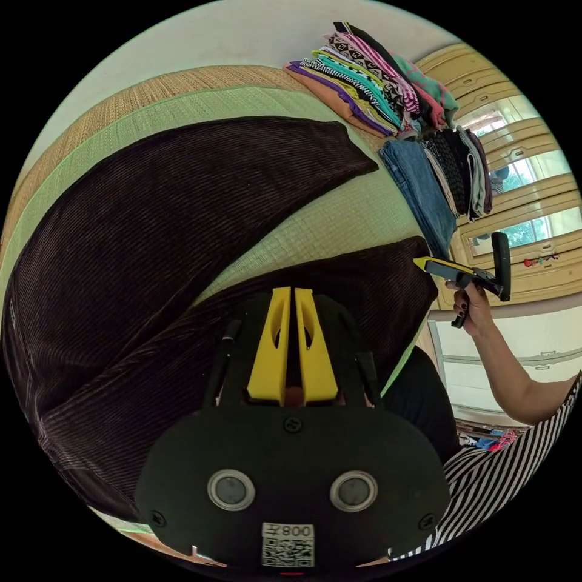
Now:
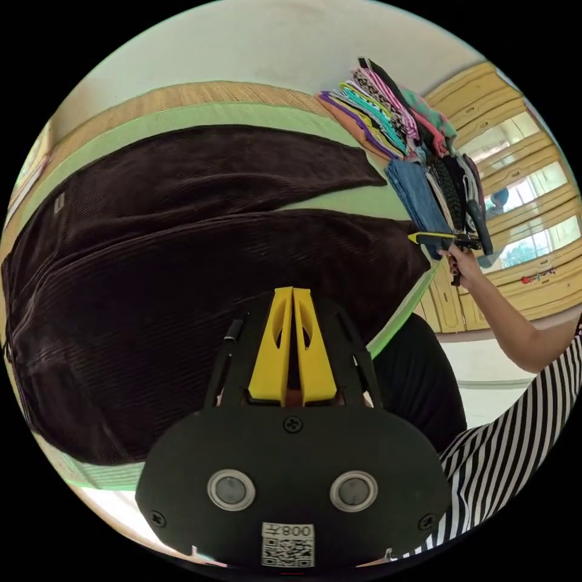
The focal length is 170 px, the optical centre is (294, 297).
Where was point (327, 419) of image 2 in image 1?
on the gripper
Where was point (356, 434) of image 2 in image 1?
on the gripper
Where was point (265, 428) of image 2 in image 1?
on the gripper
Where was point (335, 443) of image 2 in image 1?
on the gripper
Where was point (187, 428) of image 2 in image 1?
on the gripper
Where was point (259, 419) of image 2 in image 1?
on the gripper
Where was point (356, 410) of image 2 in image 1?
on the gripper
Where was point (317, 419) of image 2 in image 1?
on the gripper
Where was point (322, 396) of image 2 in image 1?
on the gripper
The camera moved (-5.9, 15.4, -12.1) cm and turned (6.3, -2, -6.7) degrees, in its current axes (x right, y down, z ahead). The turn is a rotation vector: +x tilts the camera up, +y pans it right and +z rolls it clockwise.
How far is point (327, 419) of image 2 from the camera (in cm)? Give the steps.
Match in image 1: it moves with the camera, so can't triangulate
Estimated depth ≈ 4.8 cm
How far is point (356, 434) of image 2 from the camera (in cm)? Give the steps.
Match in image 1: it moves with the camera, so can't triangulate
Estimated depth ≈ 4.3 cm
